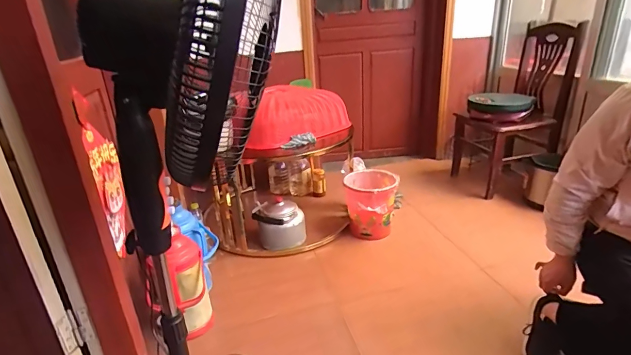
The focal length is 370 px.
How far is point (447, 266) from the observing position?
1.553 m

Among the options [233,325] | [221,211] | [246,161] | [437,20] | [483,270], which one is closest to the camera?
[233,325]

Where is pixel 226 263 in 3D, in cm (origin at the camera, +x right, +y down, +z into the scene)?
(-37.4, 35.8, 154.1)

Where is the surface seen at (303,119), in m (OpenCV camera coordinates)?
(-0.055, -0.276, 1.735)

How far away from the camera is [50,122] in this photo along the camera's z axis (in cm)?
79.9

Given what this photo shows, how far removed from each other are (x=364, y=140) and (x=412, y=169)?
0.451 metres

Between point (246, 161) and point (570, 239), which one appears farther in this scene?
point (246, 161)

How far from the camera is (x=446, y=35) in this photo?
2228 mm

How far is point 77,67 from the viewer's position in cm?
92.5

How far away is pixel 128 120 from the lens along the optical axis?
21.13 inches

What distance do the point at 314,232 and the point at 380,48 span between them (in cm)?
125.2

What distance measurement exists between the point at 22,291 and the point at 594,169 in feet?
4.540

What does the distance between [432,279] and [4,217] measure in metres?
1.343

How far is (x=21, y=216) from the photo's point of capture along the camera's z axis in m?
0.774

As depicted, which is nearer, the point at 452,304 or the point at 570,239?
the point at 570,239

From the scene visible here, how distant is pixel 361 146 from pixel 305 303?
1504 mm

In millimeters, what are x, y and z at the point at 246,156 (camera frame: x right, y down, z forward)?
(-268, -80, 1419)

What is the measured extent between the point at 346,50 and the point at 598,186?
1.681 m

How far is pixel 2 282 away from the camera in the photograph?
865mm

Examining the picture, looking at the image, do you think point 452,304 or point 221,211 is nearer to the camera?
point 452,304

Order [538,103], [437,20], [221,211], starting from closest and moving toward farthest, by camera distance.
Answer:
[221,211]
[538,103]
[437,20]

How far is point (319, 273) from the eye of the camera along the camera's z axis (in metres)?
1.467

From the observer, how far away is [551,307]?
3.306ft
